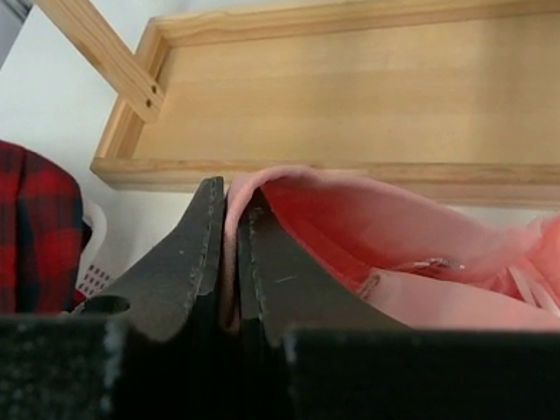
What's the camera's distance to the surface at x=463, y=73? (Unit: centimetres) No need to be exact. 60
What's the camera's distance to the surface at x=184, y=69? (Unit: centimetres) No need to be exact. 74
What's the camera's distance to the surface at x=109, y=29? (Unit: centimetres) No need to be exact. 59
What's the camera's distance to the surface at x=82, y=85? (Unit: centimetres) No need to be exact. 82
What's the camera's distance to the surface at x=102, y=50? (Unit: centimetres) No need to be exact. 59
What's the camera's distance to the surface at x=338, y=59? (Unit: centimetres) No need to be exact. 66
